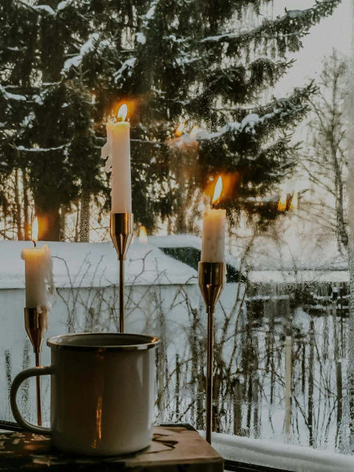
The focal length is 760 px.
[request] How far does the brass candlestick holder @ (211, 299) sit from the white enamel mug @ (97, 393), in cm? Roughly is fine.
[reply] 16
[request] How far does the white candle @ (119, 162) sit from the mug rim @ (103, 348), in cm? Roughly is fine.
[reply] 22
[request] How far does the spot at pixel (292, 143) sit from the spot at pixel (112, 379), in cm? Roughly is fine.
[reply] 54
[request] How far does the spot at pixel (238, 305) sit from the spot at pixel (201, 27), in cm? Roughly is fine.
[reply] 41
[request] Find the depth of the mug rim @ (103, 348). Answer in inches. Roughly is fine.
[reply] 24
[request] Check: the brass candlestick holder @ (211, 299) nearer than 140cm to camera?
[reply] yep
